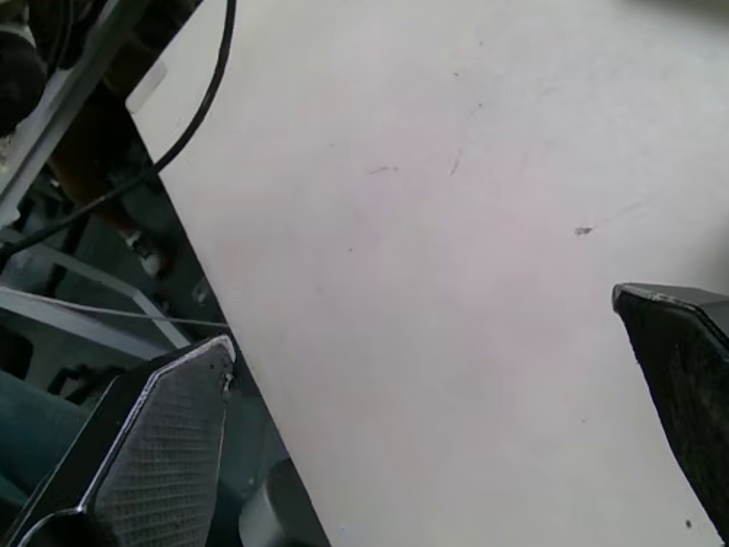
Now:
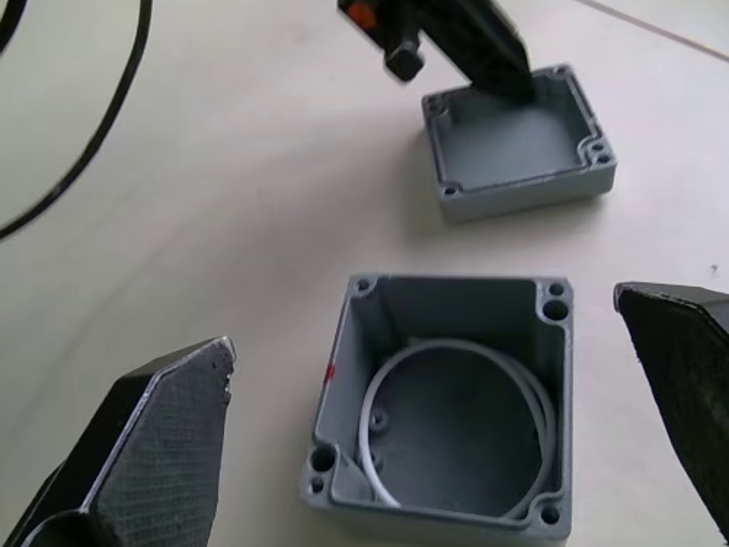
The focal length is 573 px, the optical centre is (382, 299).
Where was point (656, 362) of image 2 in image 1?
on the gripper
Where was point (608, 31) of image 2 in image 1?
out of view
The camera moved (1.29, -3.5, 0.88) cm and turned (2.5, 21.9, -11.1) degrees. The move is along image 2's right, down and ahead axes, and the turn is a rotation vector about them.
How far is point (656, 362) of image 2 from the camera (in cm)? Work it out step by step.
Match in image 1: it moves with the camera, so can't triangulate
Depth by eye: about 9.1 cm
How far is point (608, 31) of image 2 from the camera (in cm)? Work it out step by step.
Match in image 1: out of view, so can't triangulate
Depth by eye: about 31.6 cm
